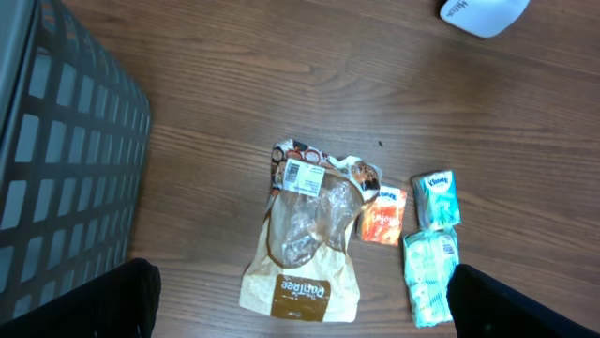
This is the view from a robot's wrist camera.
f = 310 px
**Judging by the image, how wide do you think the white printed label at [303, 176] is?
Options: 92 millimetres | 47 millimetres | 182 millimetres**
47 millimetres

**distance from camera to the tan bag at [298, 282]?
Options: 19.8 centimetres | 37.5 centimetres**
37.5 centimetres

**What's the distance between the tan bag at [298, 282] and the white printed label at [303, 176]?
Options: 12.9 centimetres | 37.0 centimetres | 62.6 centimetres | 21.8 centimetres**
12.9 centimetres

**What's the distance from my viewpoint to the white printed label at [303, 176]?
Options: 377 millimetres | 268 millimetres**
377 millimetres

